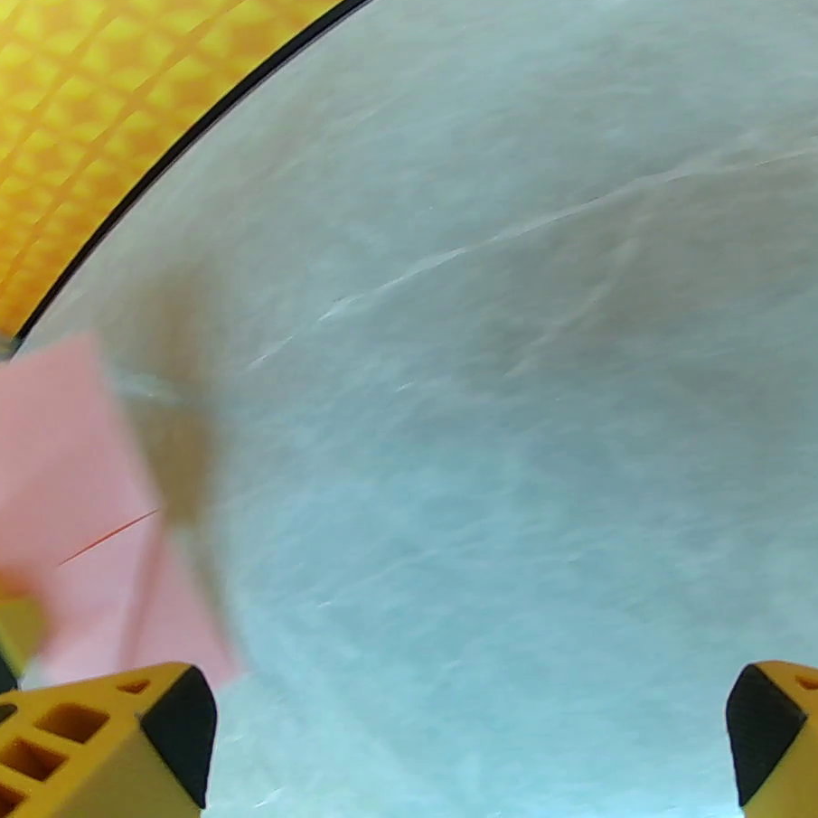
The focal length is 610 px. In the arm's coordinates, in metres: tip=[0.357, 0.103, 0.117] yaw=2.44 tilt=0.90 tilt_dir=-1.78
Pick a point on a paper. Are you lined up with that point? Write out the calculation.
Paper: pixel (51, 478)
Where the gripper would land if it went straight down: (648, 620)
Gap right in the picture ~ -0.240 m
Gap up in the picture ~ 0.049 m
Picture right, in the arm's axes = (cos(yaw), sin(yaw)) = (cos(2.44), sin(2.44)) = (-0.764, 0.645)
Picture up, in the arm's axes = (-sin(yaw), cos(yaw)) = (-0.645, -0.764)
Move = gap right * picture right + gap up * picture up = -0.240 * (-0.764, 0.645) + 0.049 * (-0.645, -0.764) = (0.152, -0.192) m
Goal = tip + move = (0.357, 0.103) + (0.152, -0.192) = (0.509, -0.089) m
Length of the move = sqrt(0.152**2 + (-0.192)**2) = 0.245 m
Lined up (within 0.02 m)? 0.245 >= 0.02, so no
